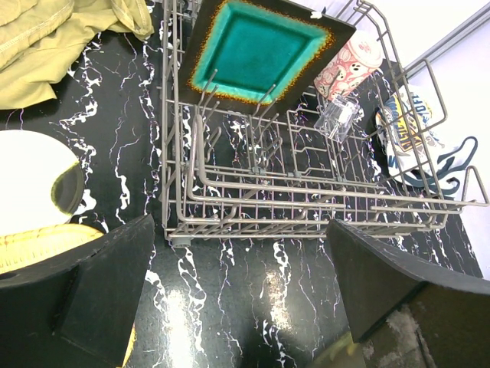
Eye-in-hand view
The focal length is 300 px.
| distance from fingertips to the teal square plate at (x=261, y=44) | 34.6 cm |
